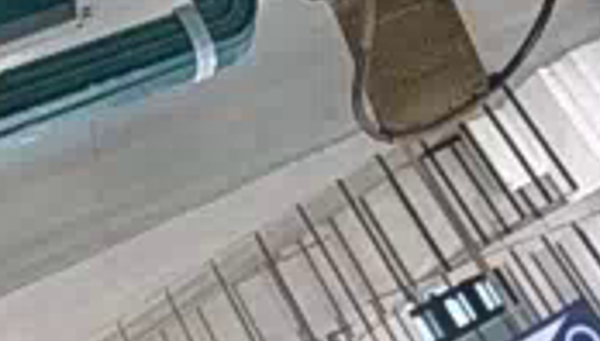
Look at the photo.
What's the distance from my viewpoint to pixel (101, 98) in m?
0.17
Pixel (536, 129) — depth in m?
4.77
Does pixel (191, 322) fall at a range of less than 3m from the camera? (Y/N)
N
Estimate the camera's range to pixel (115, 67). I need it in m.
0.16
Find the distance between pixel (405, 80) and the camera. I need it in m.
1.75
